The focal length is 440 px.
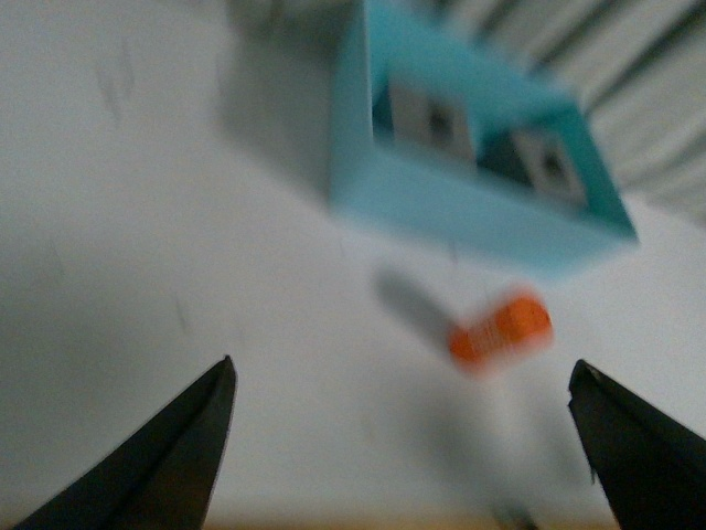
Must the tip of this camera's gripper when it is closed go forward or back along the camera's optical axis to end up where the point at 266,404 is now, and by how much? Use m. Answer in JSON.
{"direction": "forward", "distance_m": 0.210}

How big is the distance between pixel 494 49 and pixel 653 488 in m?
0.529

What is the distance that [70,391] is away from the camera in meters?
0.265

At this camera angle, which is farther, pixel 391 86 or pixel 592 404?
pixel 391 86

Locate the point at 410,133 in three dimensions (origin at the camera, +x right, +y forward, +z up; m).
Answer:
(0.056, 0.419, 0.132)

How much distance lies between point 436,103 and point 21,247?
1.312 feet

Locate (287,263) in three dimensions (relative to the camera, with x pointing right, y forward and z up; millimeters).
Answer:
(-57, 384, 7)

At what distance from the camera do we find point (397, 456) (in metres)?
0.333

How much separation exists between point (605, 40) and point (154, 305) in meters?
0.538

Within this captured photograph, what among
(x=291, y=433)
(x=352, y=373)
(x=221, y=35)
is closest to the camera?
(x=291, y=433)

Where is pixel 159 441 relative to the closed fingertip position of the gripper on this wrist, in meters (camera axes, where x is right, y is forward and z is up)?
(-0.041, -0.029, -0.007)

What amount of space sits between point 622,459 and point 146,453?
0.085 m

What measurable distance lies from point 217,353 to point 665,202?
2.531ft

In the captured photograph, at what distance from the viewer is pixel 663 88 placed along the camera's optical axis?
0.541 metres

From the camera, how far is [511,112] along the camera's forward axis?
1.852 ft

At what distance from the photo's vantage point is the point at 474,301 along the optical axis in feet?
1.486

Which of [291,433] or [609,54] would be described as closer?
[291,433]

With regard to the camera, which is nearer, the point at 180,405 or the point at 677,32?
the point at 180,405

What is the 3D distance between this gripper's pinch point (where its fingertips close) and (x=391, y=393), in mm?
270

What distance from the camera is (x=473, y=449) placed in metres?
0.363

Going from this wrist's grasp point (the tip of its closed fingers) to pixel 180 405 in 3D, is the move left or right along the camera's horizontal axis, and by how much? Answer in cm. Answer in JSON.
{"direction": "left", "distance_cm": 4.1}

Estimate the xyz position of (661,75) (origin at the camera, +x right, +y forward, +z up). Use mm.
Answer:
(371, 524, 235)

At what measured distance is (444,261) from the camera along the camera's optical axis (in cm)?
46.5

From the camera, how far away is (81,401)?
0.867ft

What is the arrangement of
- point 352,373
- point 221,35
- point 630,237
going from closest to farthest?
point 352,373 < point 630,237 < point 221,35

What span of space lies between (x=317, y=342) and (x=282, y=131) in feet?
0.792

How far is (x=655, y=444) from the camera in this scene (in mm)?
74
